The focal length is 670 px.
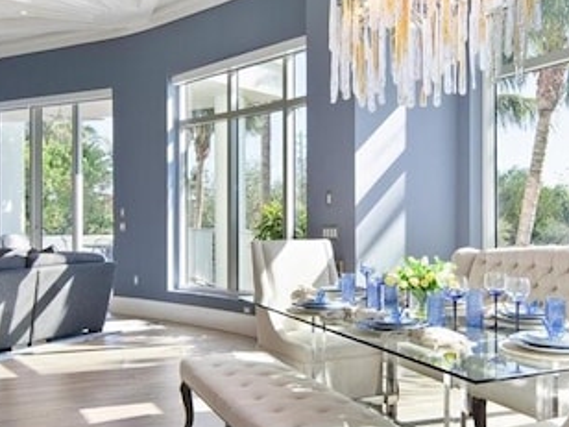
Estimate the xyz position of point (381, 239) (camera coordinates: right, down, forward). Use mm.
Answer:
(814, 222, 5582)

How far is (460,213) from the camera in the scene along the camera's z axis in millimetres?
5937

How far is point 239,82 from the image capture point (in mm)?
7915

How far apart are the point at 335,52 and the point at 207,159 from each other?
14.8 ft

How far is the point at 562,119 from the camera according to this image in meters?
5.16

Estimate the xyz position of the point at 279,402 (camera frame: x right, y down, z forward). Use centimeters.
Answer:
(-2, 74, 259)

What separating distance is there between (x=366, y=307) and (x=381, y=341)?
0.68 metres

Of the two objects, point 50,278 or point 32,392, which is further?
point 50,278

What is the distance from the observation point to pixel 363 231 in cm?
551

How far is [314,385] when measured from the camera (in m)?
2.82

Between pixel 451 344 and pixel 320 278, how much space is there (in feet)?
8.27

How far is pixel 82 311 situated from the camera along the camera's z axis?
6.91 m

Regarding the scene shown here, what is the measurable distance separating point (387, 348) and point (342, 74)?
1.97 metres

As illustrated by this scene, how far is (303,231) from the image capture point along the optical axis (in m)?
7.02

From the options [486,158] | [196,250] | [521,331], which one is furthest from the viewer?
[196,250]

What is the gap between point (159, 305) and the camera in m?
8.36

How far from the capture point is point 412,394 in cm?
459

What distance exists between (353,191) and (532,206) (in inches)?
57.2

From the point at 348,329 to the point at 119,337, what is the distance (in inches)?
184

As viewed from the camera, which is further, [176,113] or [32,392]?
[176,113]

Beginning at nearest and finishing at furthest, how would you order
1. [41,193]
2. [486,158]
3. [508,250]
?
1. [508,250]
2. [486,158]
3. [41,193]

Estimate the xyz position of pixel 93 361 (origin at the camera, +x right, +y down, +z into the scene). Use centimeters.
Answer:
(-166, 129, 585)

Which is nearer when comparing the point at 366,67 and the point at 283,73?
the point at 366,67
